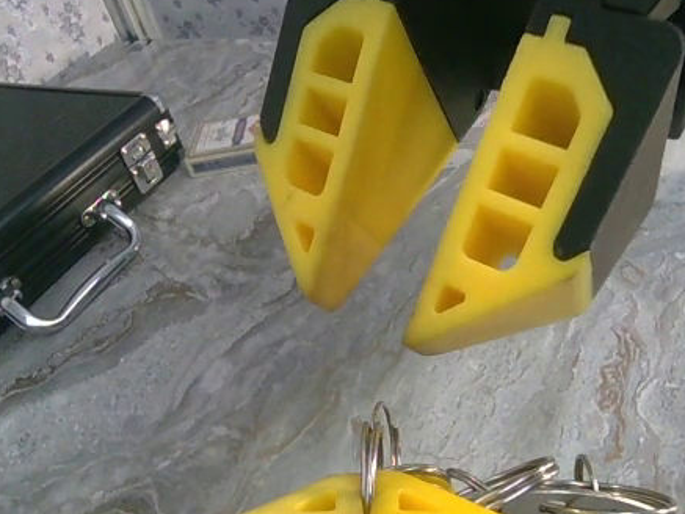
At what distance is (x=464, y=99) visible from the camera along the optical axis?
0.161 m

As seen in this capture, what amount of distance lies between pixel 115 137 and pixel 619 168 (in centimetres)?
41.4

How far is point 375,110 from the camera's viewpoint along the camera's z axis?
0.415 ft

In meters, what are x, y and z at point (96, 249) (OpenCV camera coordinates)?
(-0.178, -0.005, 0.449)

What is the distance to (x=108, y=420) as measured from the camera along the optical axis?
0.329 metres

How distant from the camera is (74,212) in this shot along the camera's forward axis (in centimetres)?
42.6

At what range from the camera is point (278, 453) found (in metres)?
0.294

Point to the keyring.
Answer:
(367, 450)

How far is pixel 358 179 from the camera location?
0.130m

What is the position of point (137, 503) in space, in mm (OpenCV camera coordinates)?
(-97, 117, 288)

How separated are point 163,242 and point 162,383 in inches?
5.19

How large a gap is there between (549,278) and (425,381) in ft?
0.697

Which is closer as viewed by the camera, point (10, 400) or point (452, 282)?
point (452, 282)

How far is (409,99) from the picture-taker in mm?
137

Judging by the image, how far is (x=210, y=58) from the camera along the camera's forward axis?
685mm

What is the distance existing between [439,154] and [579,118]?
58mm

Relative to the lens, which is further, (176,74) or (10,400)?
(176,74)

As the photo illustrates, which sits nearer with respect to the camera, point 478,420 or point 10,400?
point 478,420
